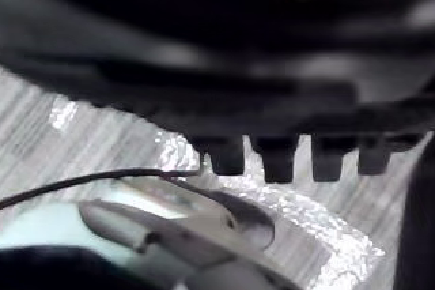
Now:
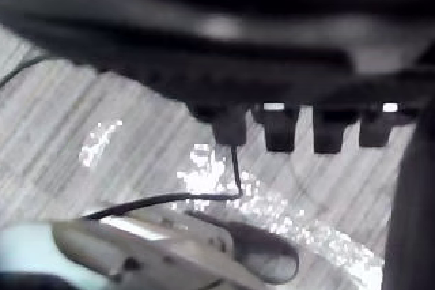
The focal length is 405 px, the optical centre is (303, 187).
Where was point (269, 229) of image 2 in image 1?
[247, 197]
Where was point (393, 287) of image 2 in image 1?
on the gripper
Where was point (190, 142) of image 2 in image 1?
hidden
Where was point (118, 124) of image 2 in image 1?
hidden
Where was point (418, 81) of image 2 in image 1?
on the gripper
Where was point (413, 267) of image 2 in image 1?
on the gripper
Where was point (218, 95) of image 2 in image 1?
on the gripper
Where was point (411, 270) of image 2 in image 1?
on the gripper
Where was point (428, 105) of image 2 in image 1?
on the gripper
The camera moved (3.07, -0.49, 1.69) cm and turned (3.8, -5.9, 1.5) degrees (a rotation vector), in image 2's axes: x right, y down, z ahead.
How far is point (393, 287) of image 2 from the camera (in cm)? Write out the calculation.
In image 1: it moves with the camera, so can't triangulate
Estimated depth ≈ 6.6 cm
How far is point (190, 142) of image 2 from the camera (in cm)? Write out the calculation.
In image 1: hidden, so can't triangulate
Estimated depth ≈ 61.8 cm
